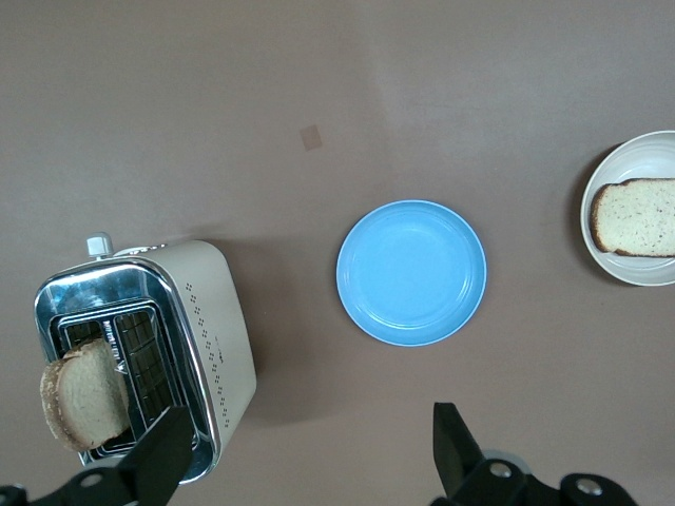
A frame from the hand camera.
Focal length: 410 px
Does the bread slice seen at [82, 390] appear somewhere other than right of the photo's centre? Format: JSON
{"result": "yes"}

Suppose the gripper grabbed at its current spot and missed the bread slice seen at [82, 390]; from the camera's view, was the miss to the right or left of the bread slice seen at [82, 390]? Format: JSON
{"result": "right"}

